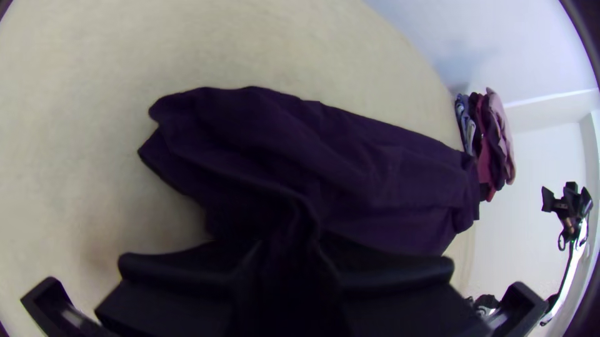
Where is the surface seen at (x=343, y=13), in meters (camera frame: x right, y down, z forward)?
(0.065, -0.178, 0.185)

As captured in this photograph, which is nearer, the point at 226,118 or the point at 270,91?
the point at 226,118

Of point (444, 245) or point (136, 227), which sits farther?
point (444, 245)

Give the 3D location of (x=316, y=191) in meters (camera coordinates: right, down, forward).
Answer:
(0.018, 0.011, 0.121)

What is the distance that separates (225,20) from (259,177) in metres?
0.105

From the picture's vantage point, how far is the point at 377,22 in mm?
233

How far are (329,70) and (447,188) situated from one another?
0.220 meters

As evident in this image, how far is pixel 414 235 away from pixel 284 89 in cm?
18.7

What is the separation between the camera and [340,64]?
0.166 metres

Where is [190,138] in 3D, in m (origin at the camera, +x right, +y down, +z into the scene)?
(-0.044, -0.016, 0.093)

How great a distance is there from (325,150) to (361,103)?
8.0 centimetres

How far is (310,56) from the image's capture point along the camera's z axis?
0.147 metres

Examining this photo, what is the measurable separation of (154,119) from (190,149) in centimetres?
2.3

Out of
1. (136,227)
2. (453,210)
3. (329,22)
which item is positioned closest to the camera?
(136,227)

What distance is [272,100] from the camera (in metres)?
0.121

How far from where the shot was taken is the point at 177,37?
0.308 ft

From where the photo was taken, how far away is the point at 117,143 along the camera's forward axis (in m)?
0.077

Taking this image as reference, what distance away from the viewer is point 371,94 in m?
0.187

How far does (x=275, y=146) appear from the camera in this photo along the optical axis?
107mm

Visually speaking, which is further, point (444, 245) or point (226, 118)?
point (444, 245)

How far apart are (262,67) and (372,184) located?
11.0cm

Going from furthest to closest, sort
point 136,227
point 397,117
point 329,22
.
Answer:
point 397,117
point 329,22
point 136,227

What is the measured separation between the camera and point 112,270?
0.069 m
